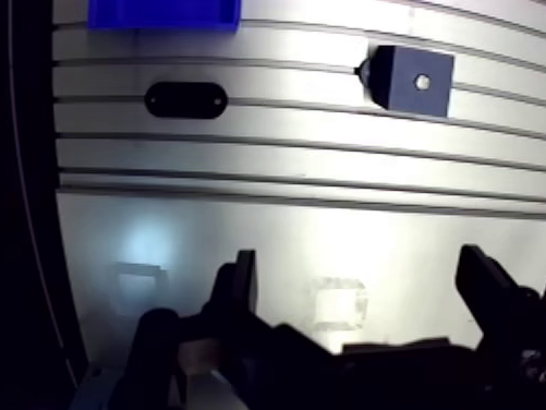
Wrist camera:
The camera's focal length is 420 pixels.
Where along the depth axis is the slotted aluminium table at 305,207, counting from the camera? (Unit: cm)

Roughly 55.1 cm.

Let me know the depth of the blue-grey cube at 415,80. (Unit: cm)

Its depth is about 43.2 cm.

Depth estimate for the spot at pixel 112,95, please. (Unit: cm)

Its depth is about 51.0 cm.

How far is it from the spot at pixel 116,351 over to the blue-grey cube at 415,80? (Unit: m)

roughly 0.609 m

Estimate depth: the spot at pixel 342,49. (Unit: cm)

Somewhere near 48.8 cm.

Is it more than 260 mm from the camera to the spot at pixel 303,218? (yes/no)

Yes

